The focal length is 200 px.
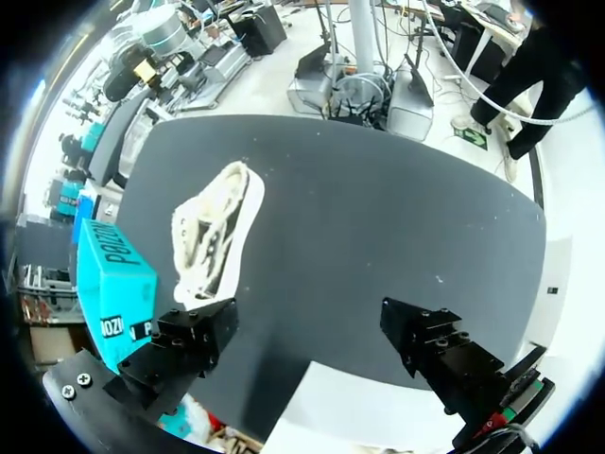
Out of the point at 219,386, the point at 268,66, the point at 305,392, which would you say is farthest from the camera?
the point at 268,66

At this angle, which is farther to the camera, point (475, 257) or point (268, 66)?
point (268, 66)

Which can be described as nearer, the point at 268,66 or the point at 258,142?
the point at 258,142

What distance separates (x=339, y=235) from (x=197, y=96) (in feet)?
7.351

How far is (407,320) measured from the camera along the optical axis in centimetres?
7.5

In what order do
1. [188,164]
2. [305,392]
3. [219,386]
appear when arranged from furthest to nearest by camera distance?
[188,164] → [219,386] → [305,392]

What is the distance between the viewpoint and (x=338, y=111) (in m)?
0.962

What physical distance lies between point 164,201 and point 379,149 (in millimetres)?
486

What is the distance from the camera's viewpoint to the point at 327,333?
0.263 m

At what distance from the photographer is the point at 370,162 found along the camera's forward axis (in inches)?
11.34

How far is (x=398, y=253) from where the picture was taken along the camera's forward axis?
25.8cm

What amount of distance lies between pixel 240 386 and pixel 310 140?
1.542 ft

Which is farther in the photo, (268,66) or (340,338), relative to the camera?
(268,66)

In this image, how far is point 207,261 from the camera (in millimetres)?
243

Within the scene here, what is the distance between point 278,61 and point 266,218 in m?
2.003

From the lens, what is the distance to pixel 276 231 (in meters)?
0.307

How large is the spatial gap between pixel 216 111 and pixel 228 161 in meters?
1.634

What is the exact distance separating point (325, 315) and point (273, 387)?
0.171 meters

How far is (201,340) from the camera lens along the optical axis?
64 mm

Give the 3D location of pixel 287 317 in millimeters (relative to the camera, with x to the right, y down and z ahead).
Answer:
(-29, 128, 281)

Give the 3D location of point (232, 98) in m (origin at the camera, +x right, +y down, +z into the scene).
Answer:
(-0.692, -1.223, 1.442)

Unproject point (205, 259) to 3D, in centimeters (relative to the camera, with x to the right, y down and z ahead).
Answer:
(-13.3, 3.6, 23.7)

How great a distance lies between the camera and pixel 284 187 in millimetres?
315
